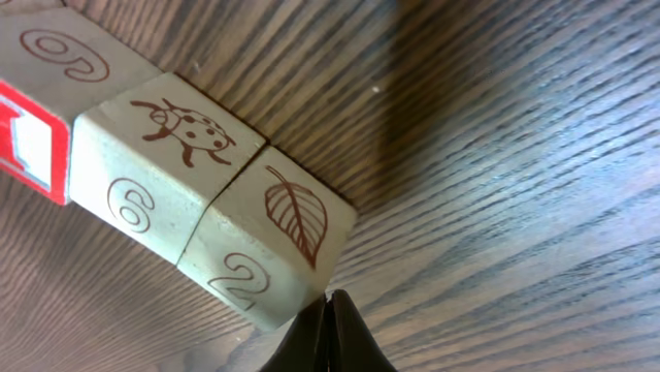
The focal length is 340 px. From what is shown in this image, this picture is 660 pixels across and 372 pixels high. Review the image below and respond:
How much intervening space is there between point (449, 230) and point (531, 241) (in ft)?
0.067

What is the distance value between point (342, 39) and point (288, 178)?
3.6 cm

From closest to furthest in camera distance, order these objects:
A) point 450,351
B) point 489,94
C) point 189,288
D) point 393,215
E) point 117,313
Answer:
1. point 489,94
2. point 393,215
3. point 450,351
4. point 189,288
5. point 117,313

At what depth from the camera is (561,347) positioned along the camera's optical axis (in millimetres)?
104

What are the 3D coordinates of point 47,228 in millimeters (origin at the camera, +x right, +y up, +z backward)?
(-133, -21, -158)

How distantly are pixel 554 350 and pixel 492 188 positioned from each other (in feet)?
0.218

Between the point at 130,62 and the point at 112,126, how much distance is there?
25 mm

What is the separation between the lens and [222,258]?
0.077 metres

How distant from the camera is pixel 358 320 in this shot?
0.239 ft

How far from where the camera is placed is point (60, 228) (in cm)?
15.5

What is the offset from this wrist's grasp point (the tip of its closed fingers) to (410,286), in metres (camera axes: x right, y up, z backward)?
(0.027, 0.002, -0.014)

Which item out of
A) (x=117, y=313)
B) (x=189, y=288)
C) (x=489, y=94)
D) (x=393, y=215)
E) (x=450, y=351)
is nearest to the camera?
(x=489, y=94)

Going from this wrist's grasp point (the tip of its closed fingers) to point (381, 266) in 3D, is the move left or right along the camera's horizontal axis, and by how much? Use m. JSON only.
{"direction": "right", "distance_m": 0.017}

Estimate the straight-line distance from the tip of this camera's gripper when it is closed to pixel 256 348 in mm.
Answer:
91

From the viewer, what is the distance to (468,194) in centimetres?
8.4

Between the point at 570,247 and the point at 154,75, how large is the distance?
0.378 feet

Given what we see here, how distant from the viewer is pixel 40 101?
0.217ft

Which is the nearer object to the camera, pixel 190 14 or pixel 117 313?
pixel 190 14

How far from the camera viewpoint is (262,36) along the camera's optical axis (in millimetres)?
76

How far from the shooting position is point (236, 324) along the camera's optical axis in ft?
0.515

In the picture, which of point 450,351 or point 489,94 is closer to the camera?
point 489,94

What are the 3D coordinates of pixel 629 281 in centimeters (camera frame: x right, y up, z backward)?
(7.7, -2.5, -8.4)

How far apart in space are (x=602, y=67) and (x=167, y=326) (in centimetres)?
20.7

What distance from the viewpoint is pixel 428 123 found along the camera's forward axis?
0.251ft

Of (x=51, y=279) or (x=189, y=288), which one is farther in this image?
(x=51, y=279)

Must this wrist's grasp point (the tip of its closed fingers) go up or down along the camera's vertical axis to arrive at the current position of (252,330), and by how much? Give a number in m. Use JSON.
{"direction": "down", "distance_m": 0.033}

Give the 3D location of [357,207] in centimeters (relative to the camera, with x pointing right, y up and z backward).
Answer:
(0.9, -0.6, -9.6)
